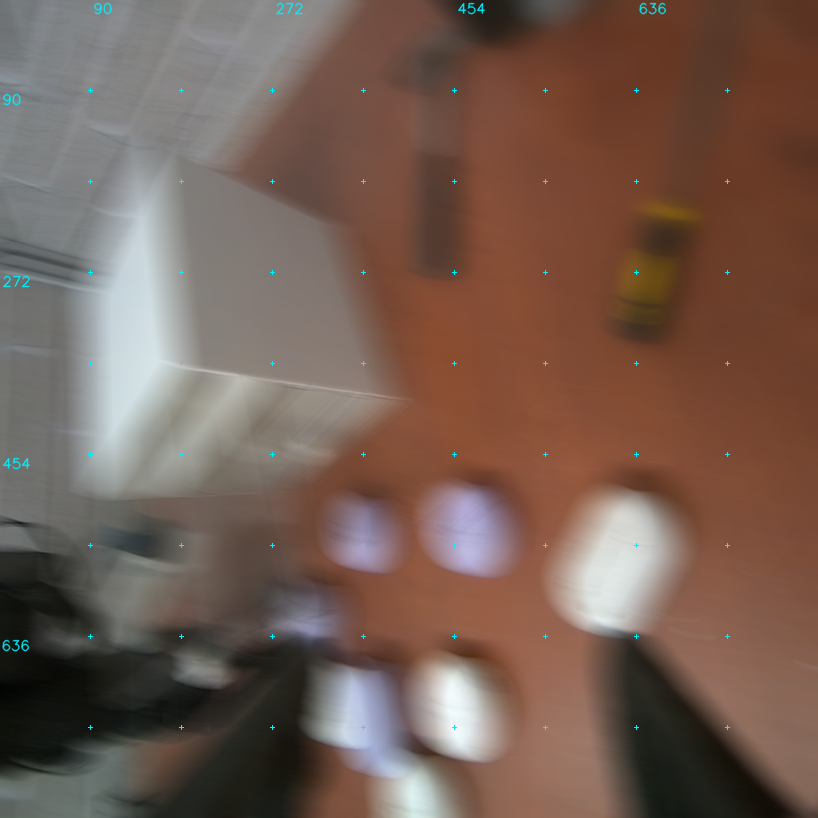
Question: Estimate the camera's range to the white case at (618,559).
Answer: Depth: 20.5 cm.

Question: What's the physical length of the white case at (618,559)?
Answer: around 6.5 cm

